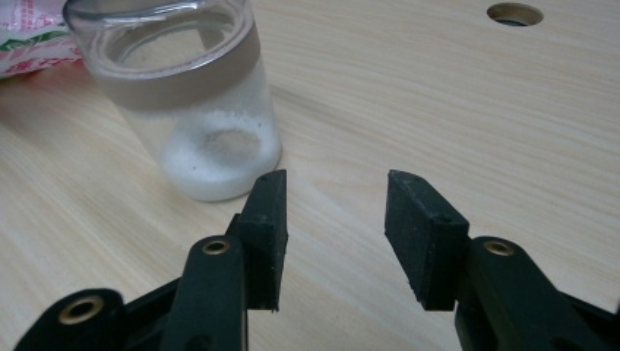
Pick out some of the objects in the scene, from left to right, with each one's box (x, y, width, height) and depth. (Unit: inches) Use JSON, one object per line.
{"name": "pink plastic bag", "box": [0, 0, 80, 79], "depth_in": 10.9}
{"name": "clear glass jar", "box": [63, 0, 218, 202], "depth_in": 5.4}

